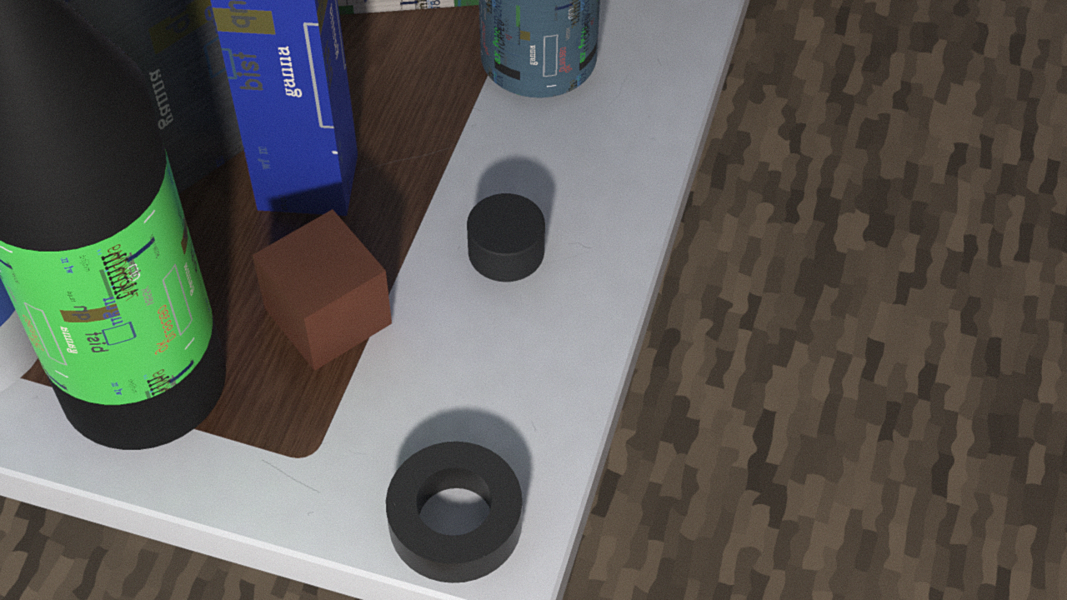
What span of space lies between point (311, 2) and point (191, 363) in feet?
0.53

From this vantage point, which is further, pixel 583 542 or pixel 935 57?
pixel 935 57

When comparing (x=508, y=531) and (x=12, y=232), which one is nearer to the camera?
(x=12, y=232)

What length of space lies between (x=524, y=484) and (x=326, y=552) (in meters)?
0.09

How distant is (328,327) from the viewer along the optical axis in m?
0.72

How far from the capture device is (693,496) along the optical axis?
1.53 meters

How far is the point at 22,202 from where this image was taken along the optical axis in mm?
566

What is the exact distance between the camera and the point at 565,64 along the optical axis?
80.8 centimetres

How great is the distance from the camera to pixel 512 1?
77.1 centimetres

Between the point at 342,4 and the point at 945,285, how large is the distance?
38.71 inches

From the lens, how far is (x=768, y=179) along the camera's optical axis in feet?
5.74

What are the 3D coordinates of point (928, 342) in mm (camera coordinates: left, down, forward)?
(-401, 44, 1632)

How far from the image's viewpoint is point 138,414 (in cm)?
69.0

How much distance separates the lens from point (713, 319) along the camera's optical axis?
5.404 ft

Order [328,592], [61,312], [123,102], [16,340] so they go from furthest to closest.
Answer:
1. [328,592]
2. [16,340]
3. [61,312]
4. [123,102]

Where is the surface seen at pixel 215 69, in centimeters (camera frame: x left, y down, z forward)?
(15.0, -10.8, 75.6)

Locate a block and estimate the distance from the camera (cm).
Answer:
(323, 289), 71.1 cm

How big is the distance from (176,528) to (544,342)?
7.31 inches
